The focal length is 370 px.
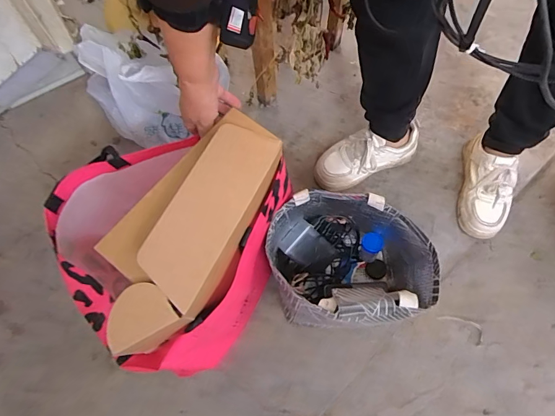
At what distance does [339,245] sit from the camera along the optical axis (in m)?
0.782

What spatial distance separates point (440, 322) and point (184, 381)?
0.541 metres

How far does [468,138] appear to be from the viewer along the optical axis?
0.916 meters

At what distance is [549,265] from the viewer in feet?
2.664

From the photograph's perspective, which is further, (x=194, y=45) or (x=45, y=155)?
(x=45, y=155)

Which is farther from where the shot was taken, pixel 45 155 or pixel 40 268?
pixel 45 155

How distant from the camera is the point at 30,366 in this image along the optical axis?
2.539 feet

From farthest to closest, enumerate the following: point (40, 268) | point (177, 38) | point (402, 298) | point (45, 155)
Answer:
point (45, 155) → point (40, 268) → point (402, 298) → point (177, 38)

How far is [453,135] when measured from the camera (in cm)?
92.1

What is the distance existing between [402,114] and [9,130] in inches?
38.15

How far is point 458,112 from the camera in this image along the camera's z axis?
37.09 inches

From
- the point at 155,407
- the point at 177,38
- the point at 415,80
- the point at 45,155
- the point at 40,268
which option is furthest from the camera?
the point at 45,155

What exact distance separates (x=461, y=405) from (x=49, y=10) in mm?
1337

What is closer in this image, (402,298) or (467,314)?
(402,298)

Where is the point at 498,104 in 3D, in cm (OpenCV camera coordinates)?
(43.5, -20.2, 72.5)

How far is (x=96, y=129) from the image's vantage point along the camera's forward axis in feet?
3.136

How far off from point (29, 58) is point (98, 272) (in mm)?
559

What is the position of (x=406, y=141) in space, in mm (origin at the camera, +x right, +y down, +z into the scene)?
(279, -144, 805)

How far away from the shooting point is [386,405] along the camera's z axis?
0.725m

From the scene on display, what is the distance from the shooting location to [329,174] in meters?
0.835

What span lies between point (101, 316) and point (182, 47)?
1.345 ft

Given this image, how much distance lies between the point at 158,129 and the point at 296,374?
0.603 metres

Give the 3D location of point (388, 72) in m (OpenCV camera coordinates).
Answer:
(0.198, -0.240, 0.660)
